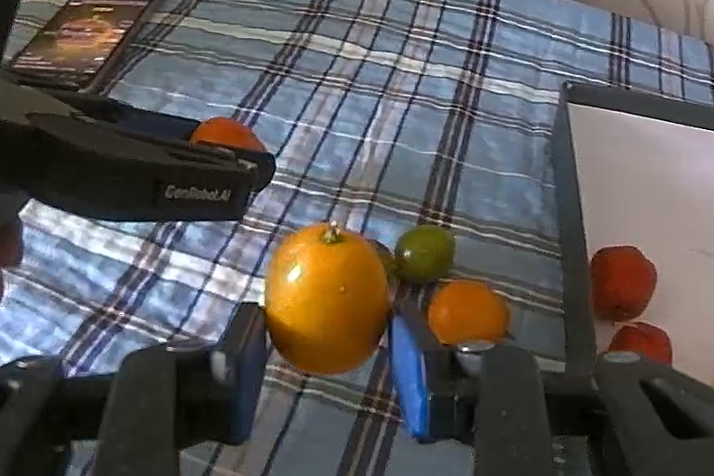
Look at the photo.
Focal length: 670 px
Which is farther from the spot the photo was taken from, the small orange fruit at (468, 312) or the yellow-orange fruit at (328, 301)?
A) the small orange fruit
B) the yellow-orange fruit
A) the small orange fruit

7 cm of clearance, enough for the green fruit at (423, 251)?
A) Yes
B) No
A) Yes

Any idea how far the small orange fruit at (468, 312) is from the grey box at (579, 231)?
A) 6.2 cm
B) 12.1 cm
A) 6.2 cm

